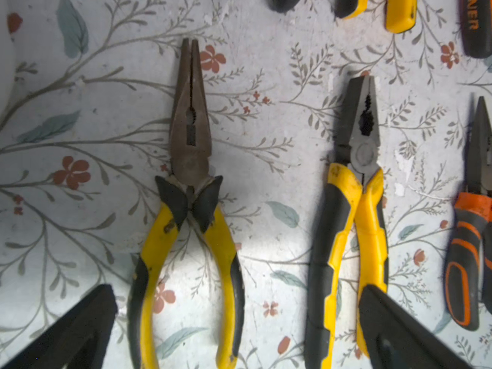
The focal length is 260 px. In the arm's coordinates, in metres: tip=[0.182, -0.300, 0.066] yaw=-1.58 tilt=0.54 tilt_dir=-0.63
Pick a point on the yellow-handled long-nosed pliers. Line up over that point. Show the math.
Yellow-handled long-nosed pliers: at (191, 146)
Spot straight below the gripper: (215, 261)
Error right in the picture: about -0.010 m
Error up in the picture: about 0.052 m
Picture right, in the arm's axes = (cos(yaw), sin(yaw)) = (cos(-1.58), sin(-1.58)) = (-0.009, -1.000)
Picture up, in the arm's axes = (-sin(yaw), cos(yaw)) = (1.000, -0.009)
Move = error right * picture right + error up * picture up = -0.010 * (-0.009, -1.000) + 0.052 * (1.000, -0.009) = (0.052, 0.010) m
New position = tip + move = (0.182, -0.300) + (0.052, 0.010) = (0.234, -0.290) m
Distance to move = sqrt(0.052^2 + 0.010^2) = 0.053 m
Lined up before moving (within 0.02 m)? 0.053 >= 0.02, so no
